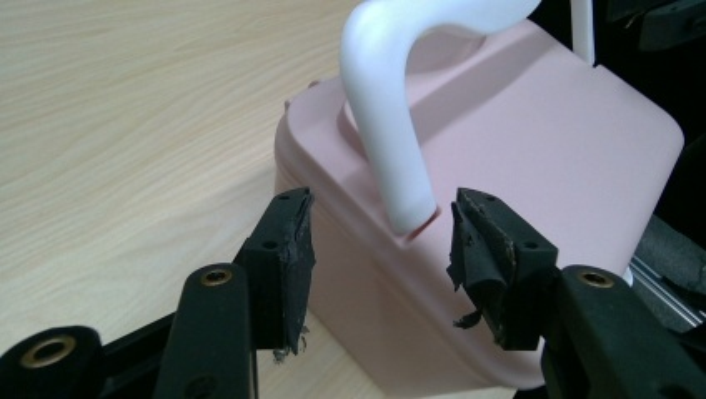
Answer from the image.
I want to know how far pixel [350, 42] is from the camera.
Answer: 114mm
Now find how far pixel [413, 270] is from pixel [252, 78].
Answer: 303mm
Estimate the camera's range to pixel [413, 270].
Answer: 140mm
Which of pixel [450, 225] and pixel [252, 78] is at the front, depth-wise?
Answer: pixel [450, 225]
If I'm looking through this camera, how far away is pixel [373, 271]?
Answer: 157mm
